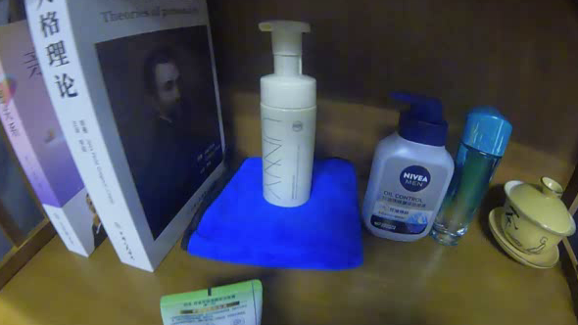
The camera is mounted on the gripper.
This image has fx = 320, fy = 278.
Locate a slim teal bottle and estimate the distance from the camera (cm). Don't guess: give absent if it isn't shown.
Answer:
(471, 169), 22 centimeters
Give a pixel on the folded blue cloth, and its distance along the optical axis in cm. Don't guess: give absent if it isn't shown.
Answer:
(281, 227), 24 centimeters
